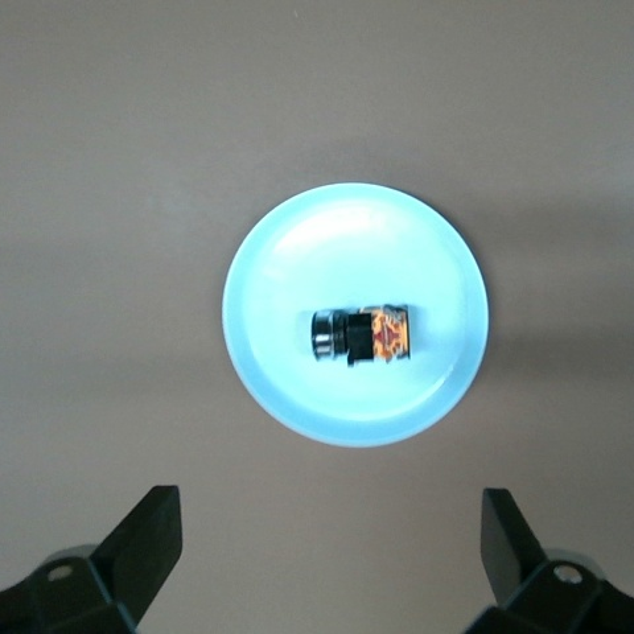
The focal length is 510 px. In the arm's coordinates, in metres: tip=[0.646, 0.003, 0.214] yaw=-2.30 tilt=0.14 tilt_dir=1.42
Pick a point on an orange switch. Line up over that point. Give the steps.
Orange switch: at (362, 336)
Going straight down, the gripper lands at: (383, 360)
Offset right in the image ≈ -0.012 m
Offset up in the image ≈ 0.023 m
Image right, in the arm's axes = (cos(yaw), sin(yaw)) = (cos(-2.30), sin(-2.30)) = (-0.666, -0.746)
Image up, in the arm's axes = (-sin(yaw), cos(yaw)) = (0.746, -0.666)
Move = offset right × image right + offset up × image up = -0.012 × (-0.666, -0.746) + 0.023 × (0.746, -0.666) = (0.025, -0.006) m
Target = tip + move = (0.646, 0.003) + (0.025, -0.006) = (0.671, -0.003) m
Length of the move = √(0.025² + (-0.006)²) = 0.026 m
Lined up to begin with (within 0.02 m)? 0.026 ≥ 0.02, so no
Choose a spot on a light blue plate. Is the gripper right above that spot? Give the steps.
Light blue plate: at (266, 264)
Going straight down, the gripper lands at: (383, 360)
Offset right in the image ≈ -0.083 m
Offset up in the image ≈ 0.071 m
Image right, in the arm's axes = (cos(yaw), sin(yaw)) = (cos(-2.30), sin(-2.30)) = (-0.666, -0.746)
Image up, in the arm's axes = (-sin(yaw), cos(yaw)) = (0.746, -0.666)
Move = offset right × image right + offset up × image up = -0.083 × (-0.666, -0.746) + 0.071 × (0.746, -0.666) = (0.108, 0.015) m
Target = tip + move = (0.646, 0.003) + (0.108, 0.015) = (0.754, 0.018) m
Length of the move = √(0.108² + 0.015²) = 0.109 m
Lined up (within 0.02 m)? 0.109 ≥ 0.02, so no
